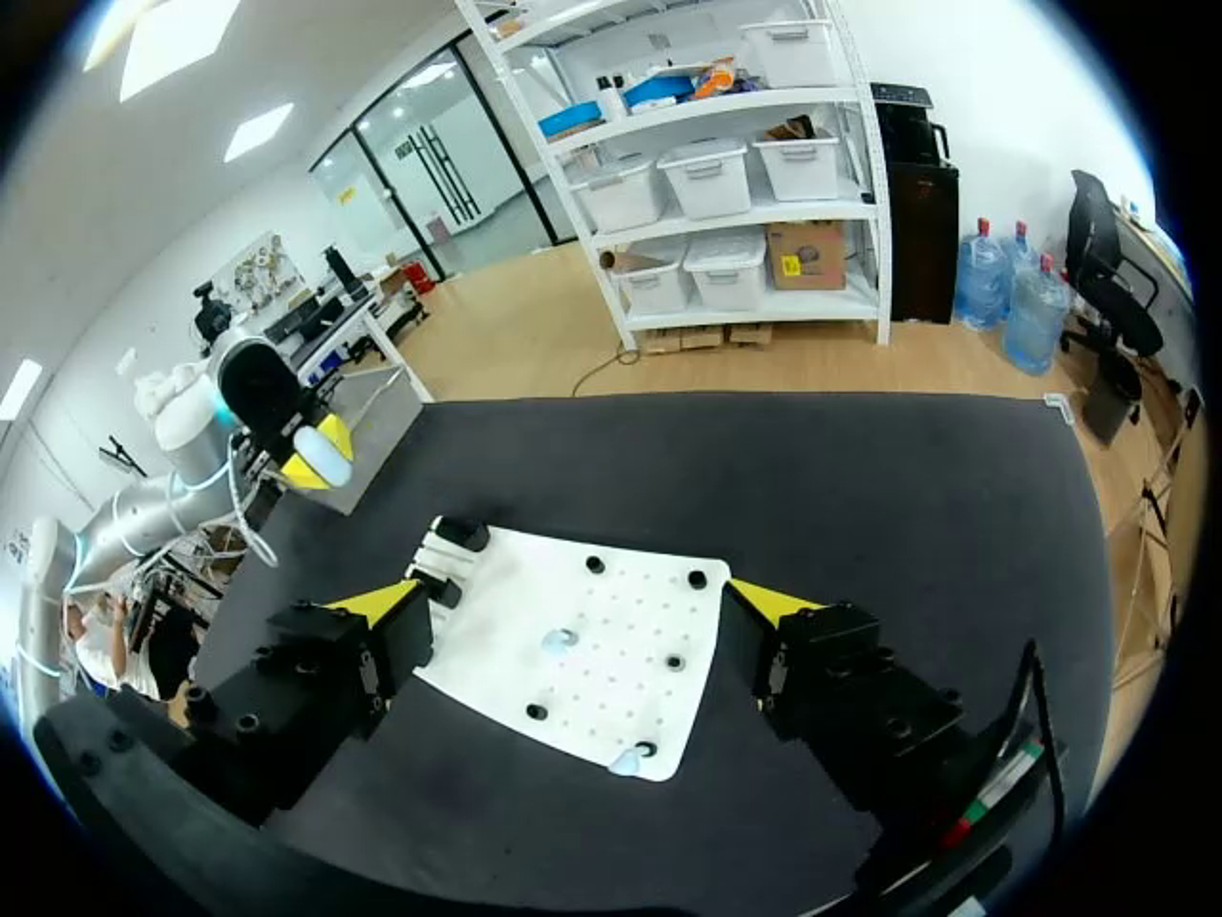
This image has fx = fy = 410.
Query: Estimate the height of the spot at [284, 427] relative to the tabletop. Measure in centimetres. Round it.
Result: Its height is 19cm.
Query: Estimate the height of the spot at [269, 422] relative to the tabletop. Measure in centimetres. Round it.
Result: Its height is 20cm.
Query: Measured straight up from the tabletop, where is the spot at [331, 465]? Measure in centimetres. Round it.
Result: Its height is 16cm.
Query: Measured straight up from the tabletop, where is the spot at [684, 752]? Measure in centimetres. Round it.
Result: Its height is 0cm.
